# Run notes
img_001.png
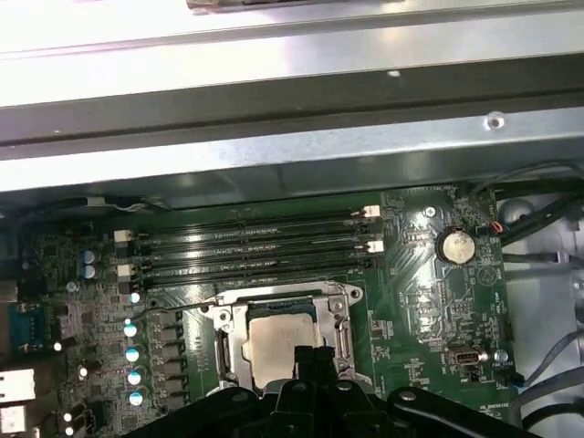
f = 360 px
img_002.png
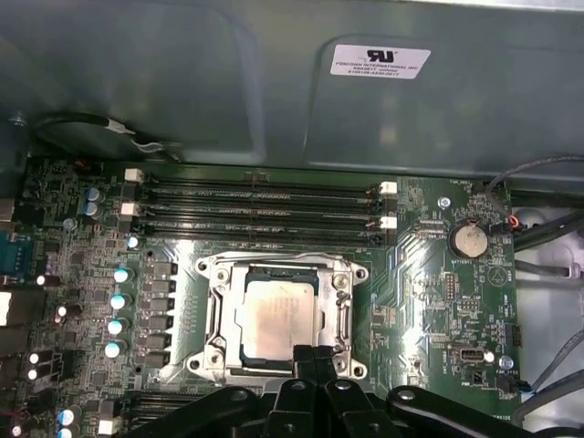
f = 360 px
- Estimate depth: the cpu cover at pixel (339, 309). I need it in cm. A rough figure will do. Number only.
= 21
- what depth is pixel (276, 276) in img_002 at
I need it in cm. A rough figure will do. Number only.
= 21
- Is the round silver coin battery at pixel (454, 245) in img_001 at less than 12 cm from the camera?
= No.
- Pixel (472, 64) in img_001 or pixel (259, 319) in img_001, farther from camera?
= pixel (259, 319) in img_001
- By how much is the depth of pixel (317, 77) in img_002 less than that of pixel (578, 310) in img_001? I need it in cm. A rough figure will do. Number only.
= 11
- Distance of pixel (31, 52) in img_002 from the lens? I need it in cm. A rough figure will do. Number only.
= 13
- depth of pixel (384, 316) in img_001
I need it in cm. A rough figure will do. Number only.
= 23
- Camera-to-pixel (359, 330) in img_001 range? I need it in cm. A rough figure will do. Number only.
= 23
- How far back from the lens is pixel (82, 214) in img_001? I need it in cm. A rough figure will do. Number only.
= 21
